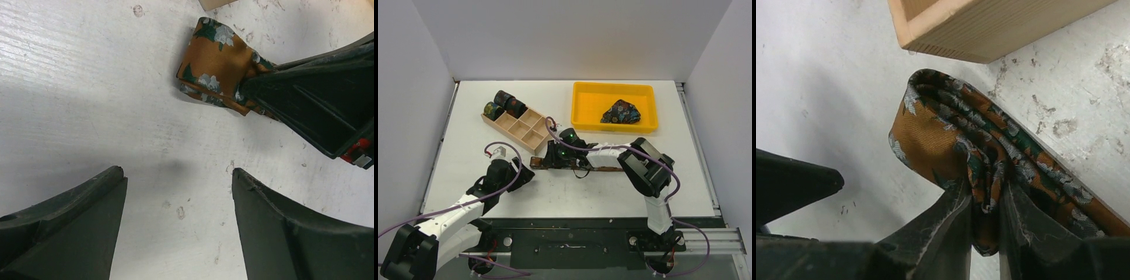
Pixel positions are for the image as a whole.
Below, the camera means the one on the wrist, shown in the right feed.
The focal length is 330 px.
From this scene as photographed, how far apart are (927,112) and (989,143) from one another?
28mm

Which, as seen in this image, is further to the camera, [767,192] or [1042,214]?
[767,192]

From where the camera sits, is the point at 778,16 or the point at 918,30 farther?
the point at 778,16

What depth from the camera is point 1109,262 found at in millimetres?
30

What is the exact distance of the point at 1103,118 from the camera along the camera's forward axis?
0.12 meters

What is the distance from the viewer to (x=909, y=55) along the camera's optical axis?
19.4 cm

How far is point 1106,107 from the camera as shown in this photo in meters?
0.12

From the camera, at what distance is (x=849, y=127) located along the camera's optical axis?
23.9 centimetres

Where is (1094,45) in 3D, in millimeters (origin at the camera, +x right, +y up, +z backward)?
(60, 37, -124)

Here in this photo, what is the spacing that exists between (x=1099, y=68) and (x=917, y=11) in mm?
73

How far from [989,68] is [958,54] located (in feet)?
0.09

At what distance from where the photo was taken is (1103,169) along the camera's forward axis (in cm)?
12.5

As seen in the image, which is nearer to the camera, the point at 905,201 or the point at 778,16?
the point at 905,201

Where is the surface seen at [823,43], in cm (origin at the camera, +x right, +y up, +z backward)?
(-8.4, 6.9, -25.2)

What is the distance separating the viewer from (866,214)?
0.767 ft

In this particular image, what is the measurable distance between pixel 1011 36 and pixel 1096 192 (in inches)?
2.82

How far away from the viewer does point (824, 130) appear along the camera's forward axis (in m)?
0.26
